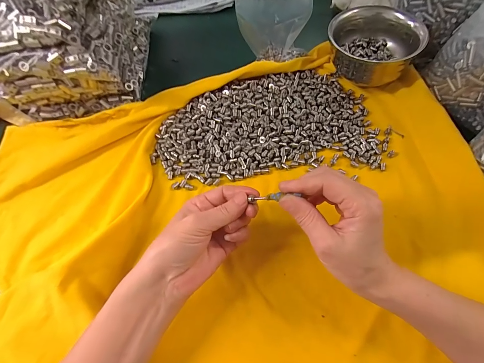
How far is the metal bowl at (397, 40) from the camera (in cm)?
36.7
